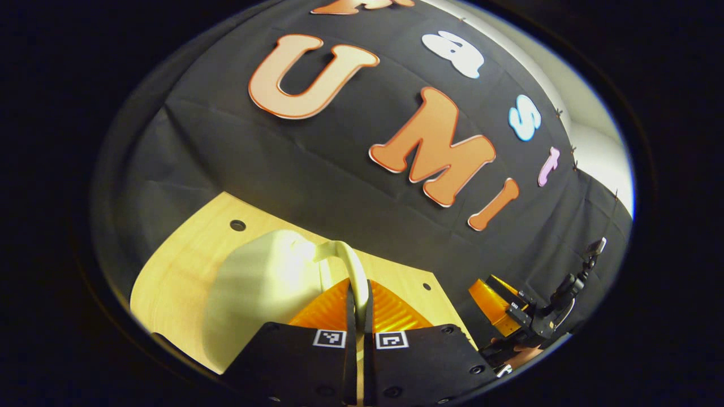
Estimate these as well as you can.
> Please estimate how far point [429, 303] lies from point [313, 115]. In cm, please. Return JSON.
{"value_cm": 97.0}
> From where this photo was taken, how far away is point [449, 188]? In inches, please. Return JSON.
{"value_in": 24.3}
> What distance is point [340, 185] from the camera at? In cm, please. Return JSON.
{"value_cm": 57.9}
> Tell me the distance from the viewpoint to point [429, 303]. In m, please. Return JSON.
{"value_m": 0.710}
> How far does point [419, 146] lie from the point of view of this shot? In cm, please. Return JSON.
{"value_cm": 50.8}
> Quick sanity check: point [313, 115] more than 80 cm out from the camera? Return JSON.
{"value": false}
